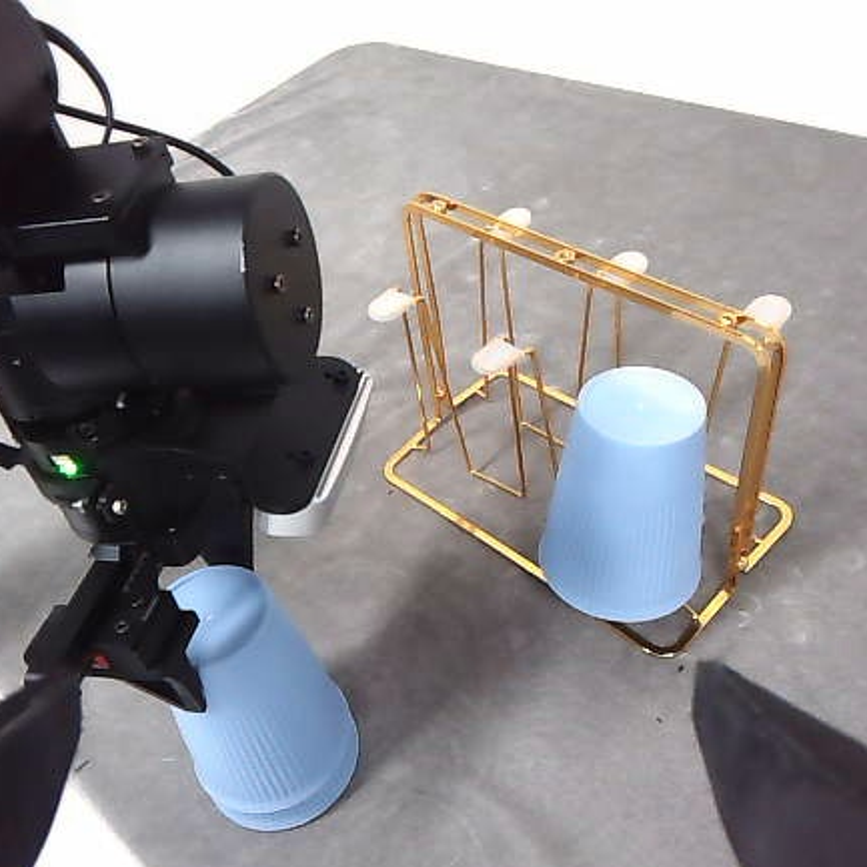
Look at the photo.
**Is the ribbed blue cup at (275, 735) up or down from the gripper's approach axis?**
Down.

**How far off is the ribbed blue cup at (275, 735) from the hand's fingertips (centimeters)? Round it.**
31 cm.

